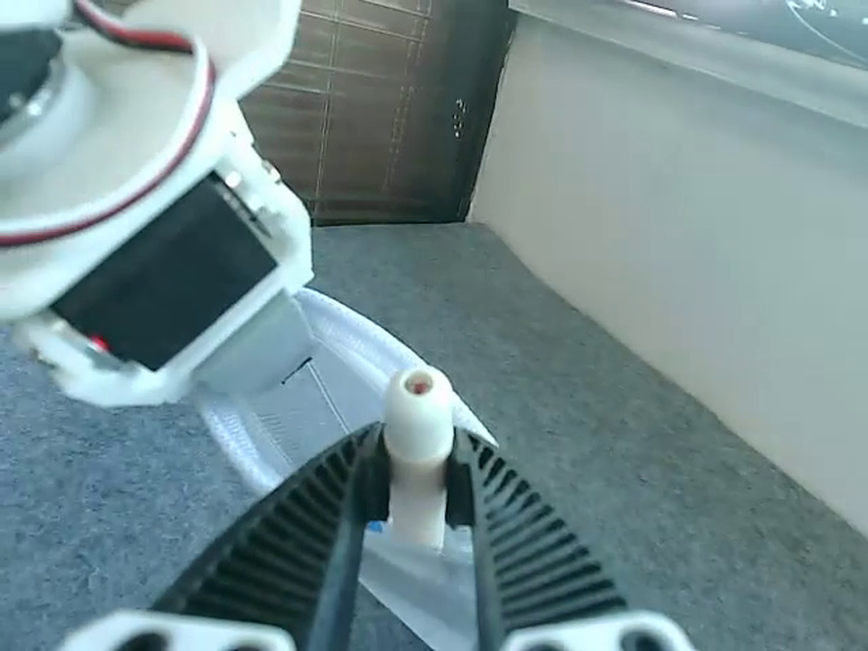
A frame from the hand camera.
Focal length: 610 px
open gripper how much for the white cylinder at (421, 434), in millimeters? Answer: 11 mm, roughly.
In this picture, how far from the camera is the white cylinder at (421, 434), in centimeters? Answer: About 11.5 cm.
